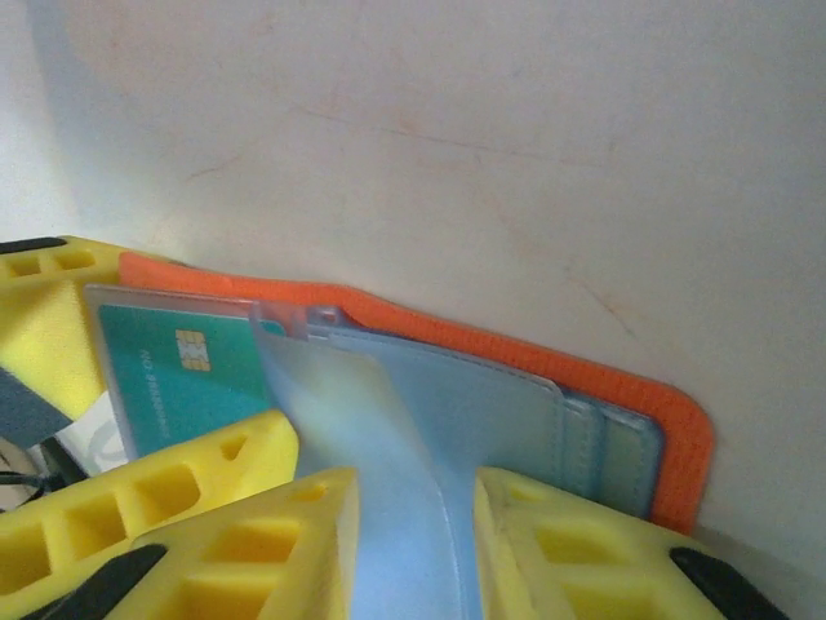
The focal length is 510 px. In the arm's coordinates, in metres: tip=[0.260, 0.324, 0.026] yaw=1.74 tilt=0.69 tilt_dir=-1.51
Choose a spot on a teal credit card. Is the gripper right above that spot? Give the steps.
Teal credit card: pixel (185, 368)
Where the gripper would land: (445, 467)
Error right in the picture ≈ -0.069 m
Error up in the picture ≈ 0.005 m
Picture right, in the arm's axes = (cos(yaw), sin(yaw)) = (cos(1.74), sin(1.74)) = (-0.168, 0.986)
Picture up, in the arm's axes = (-sin(yaw), cos(yaw)) = (-0.986, -0.168)
Move = error right × picture right + error up × picture up = -0.069 × (-0.168, 0.986) + 0.005 × (-0.986, -0.168) = (0.007, -0.069) m
Goal = tip + move = (0.260, 0.324) + (0.007, -0.069) = (0.267, 0.255) m
Distance to move = √(0.007² + (-0.069)²) = 0.069 m
Lined up (within 0.02 m)? 0.069 ≥ 0.02, so no
